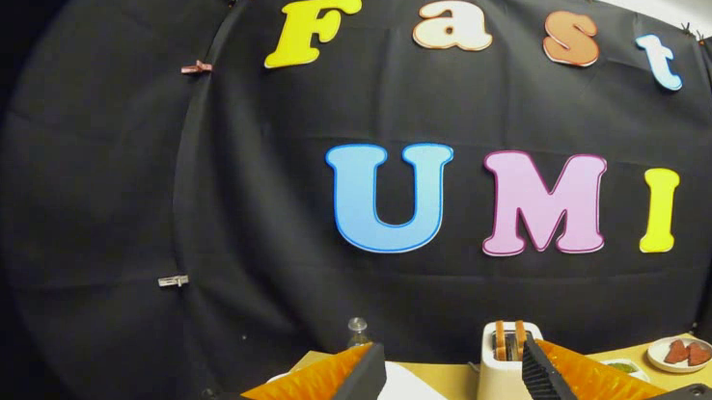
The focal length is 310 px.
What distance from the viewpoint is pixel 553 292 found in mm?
664

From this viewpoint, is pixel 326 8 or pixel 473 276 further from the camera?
pixel 326 8

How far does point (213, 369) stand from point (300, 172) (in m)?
0.776

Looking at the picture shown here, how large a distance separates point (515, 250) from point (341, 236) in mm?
452

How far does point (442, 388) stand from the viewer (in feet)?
1.796

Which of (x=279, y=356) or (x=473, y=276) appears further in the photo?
(x=279, y=356)

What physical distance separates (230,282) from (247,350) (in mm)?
249

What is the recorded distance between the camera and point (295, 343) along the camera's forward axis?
2.655ft

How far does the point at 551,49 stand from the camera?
0.689 meters

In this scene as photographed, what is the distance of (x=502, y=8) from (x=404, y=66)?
426mm

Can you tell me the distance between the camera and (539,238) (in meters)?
0.684

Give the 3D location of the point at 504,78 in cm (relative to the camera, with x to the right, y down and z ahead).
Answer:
(39.1, -39.6, 73.1)

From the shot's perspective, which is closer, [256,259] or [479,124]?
[479,124]

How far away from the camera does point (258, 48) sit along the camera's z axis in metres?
0.890

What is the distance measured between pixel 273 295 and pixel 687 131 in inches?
57.30

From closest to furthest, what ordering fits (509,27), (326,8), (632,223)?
(632,223) < (509,27) < (326,8)

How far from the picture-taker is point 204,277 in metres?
0.857

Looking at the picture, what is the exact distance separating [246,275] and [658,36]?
1.681 meters

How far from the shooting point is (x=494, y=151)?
72.5 cm

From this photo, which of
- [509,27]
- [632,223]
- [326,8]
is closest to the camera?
[632,223]

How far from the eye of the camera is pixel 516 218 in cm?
70.2

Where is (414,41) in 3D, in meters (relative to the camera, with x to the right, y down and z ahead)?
(0.138, -0.527, 0.789)

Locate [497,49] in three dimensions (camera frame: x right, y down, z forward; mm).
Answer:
(380, -513, 740)
